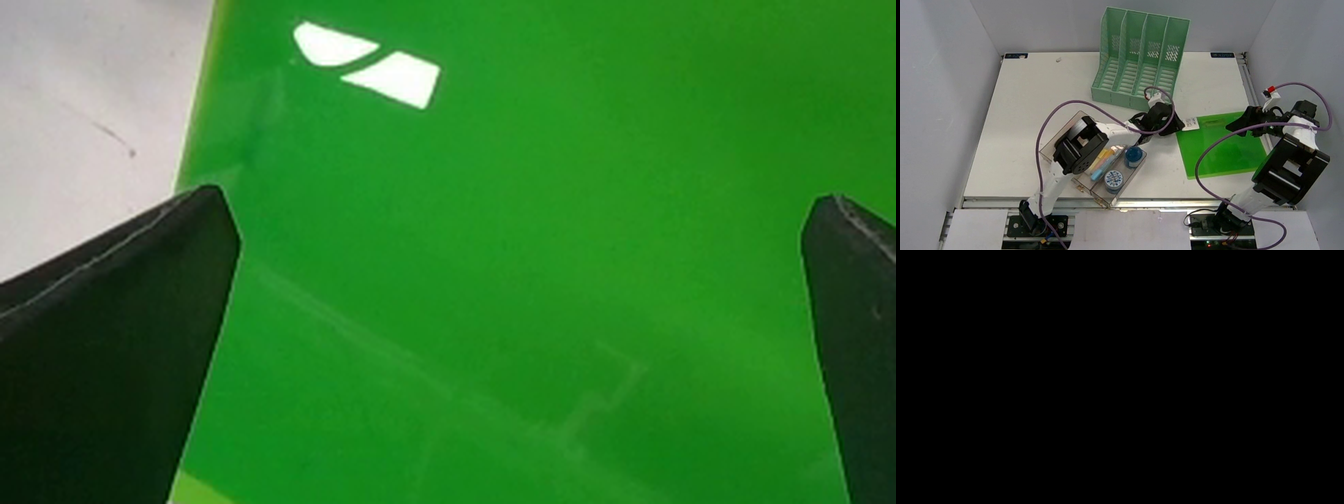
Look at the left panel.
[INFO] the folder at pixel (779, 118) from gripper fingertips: 0.108 m.
